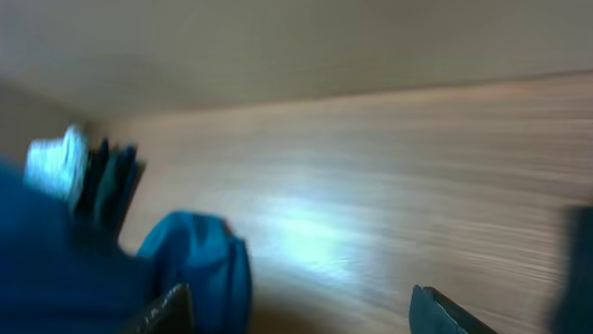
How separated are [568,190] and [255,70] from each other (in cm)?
34.6

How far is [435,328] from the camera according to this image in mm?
76

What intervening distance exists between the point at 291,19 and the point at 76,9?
0.865ft

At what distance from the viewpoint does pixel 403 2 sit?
26.9 centimetres

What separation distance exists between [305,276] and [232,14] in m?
0.280

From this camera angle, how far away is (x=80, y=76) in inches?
24.89

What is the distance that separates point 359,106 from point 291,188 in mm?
130

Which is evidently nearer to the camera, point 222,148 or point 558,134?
point 558,134

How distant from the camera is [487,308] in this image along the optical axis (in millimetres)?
267

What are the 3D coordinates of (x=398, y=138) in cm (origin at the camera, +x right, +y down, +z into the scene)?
(11.0, -3.1, 37.1)

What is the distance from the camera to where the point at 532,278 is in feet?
0.839

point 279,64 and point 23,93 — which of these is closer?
point 279,64

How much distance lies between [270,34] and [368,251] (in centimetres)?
24.0

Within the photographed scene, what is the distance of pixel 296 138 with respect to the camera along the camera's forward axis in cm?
46.4

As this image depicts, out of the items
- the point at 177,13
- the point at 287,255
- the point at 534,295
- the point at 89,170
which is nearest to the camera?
the point at 534,295

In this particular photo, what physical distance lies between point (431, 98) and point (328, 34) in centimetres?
12.8

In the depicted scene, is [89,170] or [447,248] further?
[89,170]

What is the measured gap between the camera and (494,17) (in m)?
0.259

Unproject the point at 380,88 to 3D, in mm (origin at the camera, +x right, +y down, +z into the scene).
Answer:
(98, -91, 403)

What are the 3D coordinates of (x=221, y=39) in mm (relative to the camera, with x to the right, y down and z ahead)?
(-82, -141, 390)

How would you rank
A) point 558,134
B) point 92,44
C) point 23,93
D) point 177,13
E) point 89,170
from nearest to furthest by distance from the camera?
point 558,134
point 177,13
point 92,44
point 89,170
point 23,93

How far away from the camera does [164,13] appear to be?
1.212ft

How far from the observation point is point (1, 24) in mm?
502
